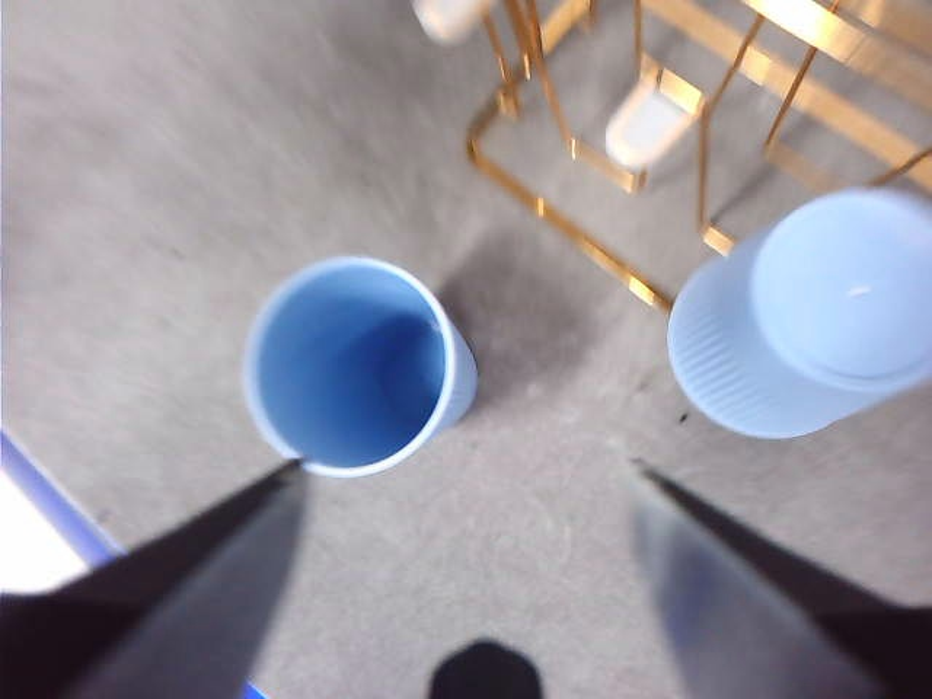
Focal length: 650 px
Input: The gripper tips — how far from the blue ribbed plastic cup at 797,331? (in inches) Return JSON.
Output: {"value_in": 4.3}
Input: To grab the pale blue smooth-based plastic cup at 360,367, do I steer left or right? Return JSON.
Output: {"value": "left"}
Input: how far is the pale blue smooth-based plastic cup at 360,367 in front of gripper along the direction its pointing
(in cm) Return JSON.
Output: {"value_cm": 20.4}
